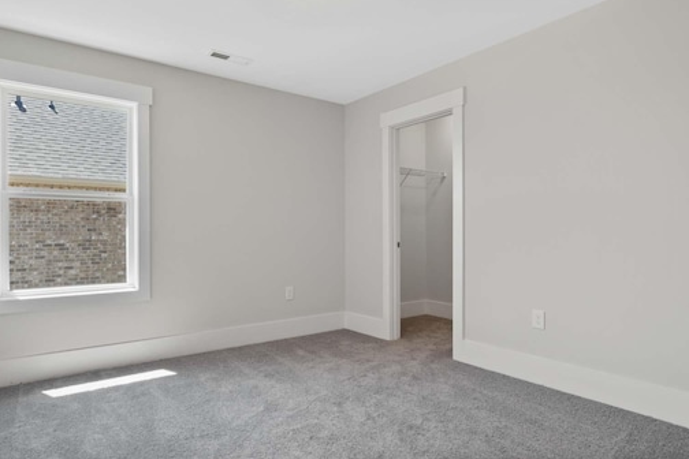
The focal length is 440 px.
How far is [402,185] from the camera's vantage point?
17.8ft

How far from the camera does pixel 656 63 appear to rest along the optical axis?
2.58 m

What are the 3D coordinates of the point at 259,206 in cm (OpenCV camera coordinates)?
(-81, -21, 412)

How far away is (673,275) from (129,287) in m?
3.60

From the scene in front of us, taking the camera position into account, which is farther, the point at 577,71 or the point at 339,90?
the point at 339,90

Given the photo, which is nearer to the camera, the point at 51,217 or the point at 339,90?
the point at 51,217

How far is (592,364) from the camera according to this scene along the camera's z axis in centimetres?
282

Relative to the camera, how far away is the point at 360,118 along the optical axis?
15.0 feet

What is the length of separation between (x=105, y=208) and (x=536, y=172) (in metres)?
3.16

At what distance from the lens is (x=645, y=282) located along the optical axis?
8.57ft

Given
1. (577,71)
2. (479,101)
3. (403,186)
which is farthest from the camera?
(403,186)

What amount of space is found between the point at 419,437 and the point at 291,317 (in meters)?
2.29

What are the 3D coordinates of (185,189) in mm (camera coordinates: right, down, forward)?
(-1347, -339, 3660)

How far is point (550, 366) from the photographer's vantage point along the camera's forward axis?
3.01m

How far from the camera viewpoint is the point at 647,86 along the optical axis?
2618 millimetres

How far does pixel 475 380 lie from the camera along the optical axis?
10.2 ft

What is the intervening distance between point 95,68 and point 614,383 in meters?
4.09

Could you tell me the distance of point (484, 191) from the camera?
135 inches

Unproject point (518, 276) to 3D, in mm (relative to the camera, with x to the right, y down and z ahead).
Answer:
(1226, 336, 3211)

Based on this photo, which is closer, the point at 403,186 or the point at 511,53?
the point at 511,53

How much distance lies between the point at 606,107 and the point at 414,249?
304 centimetres

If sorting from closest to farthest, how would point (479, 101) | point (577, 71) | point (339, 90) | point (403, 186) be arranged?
point (577, 71), point (479, 101), point (339, 90), point (403, 186)

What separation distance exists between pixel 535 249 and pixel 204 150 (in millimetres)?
2727
